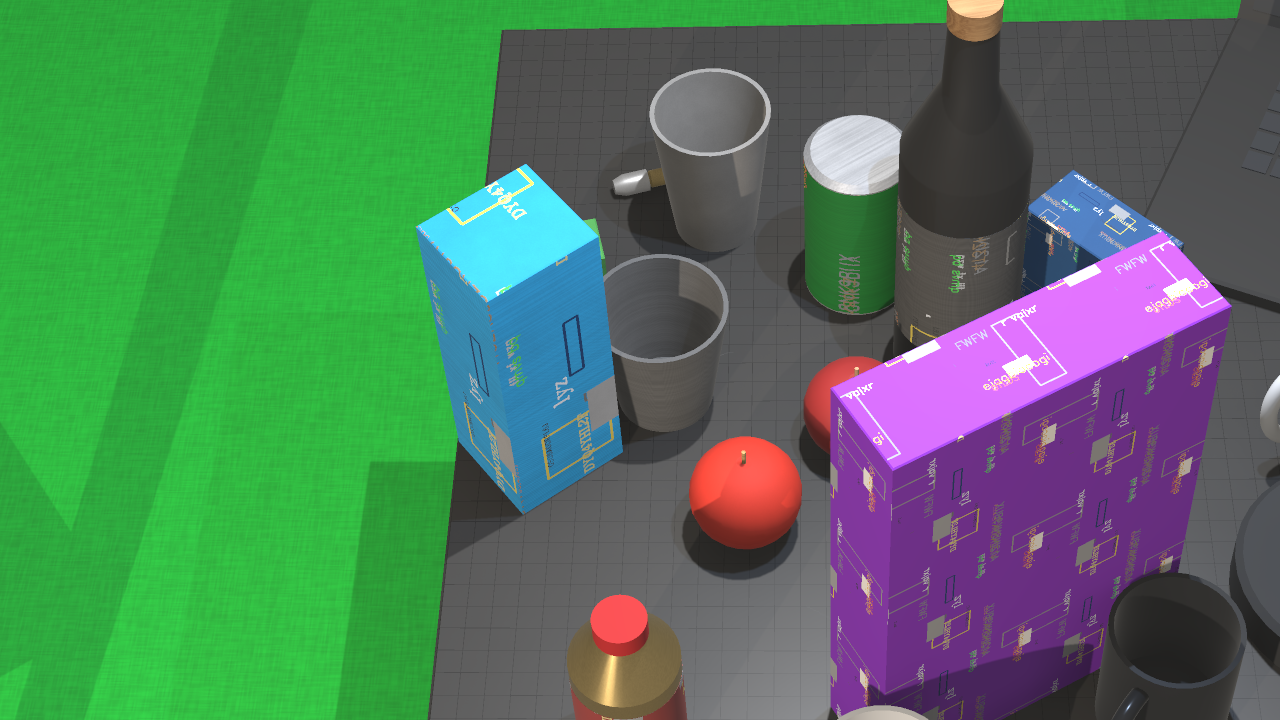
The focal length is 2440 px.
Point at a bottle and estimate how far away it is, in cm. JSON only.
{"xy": [961, 188], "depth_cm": 136.6}
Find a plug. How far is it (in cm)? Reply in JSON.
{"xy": [638, 181], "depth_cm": 162.5}
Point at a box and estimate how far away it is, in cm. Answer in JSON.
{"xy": [1017, 486], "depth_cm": 118.9}
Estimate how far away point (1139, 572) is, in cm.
132.5
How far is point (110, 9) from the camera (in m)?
2.921
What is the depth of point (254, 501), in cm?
245.9
